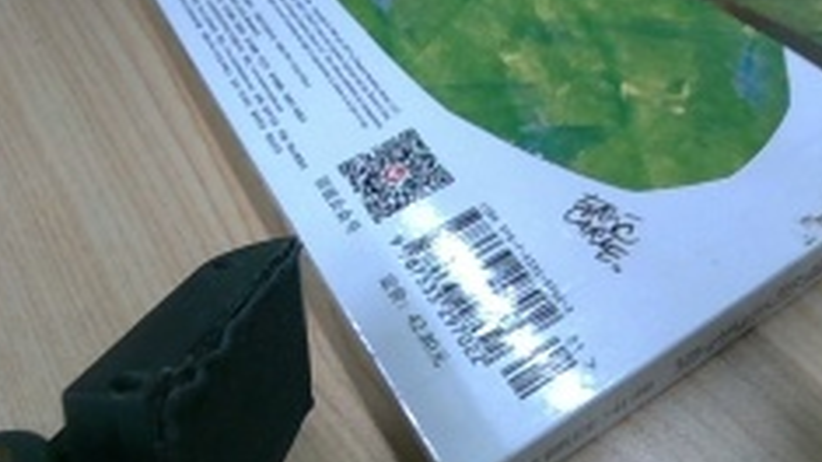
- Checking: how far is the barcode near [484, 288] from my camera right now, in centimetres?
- 11 cm
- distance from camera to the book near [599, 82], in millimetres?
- 132 mm
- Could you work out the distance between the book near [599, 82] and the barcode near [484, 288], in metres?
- 0.04 m
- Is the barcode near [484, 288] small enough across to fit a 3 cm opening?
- yes
